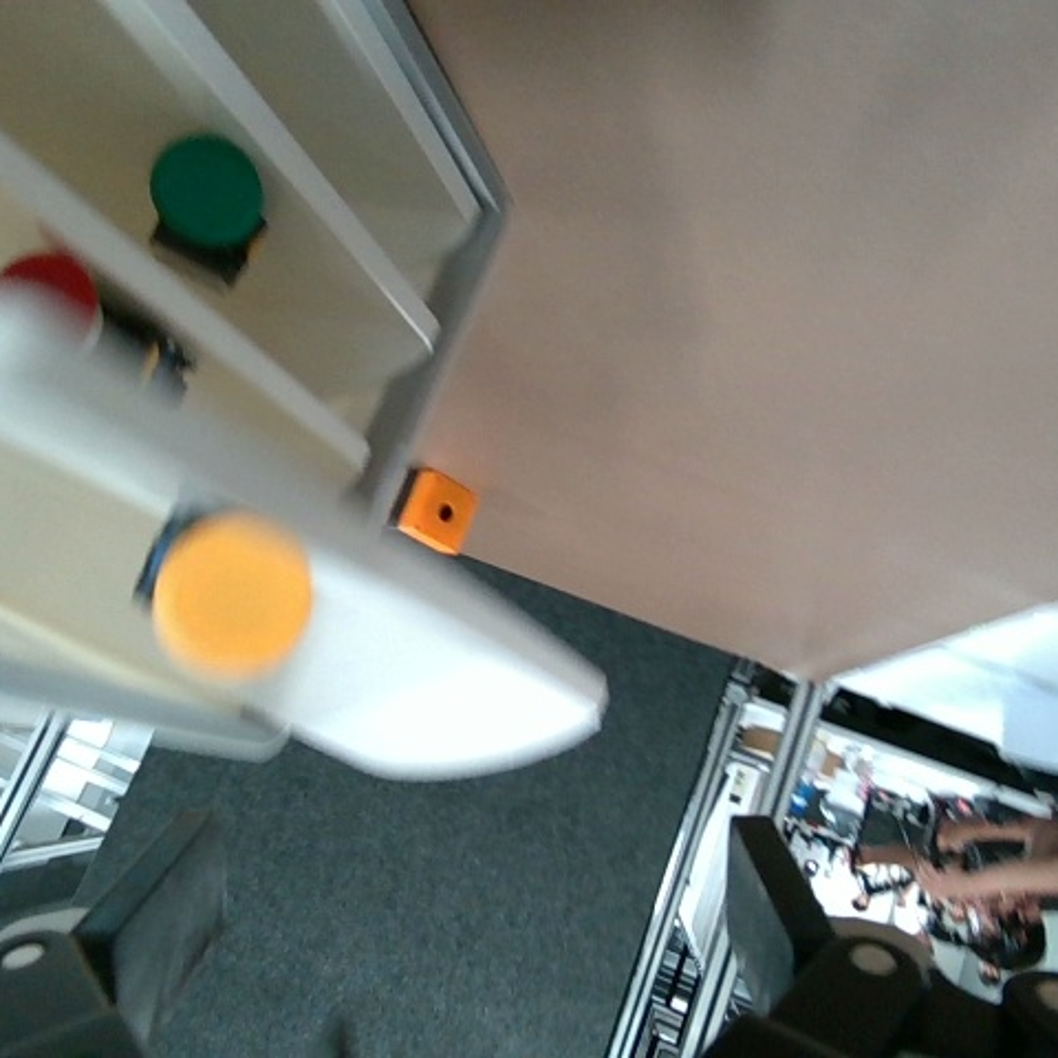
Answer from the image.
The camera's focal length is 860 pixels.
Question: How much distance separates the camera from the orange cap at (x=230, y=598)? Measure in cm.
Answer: 21.3

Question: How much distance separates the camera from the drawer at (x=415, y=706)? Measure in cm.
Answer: 30.1

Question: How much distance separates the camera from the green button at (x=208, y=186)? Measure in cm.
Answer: 30.8

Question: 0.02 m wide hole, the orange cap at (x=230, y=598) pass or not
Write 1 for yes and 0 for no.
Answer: 0

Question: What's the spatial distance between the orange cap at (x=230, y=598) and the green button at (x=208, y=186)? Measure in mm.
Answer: 177

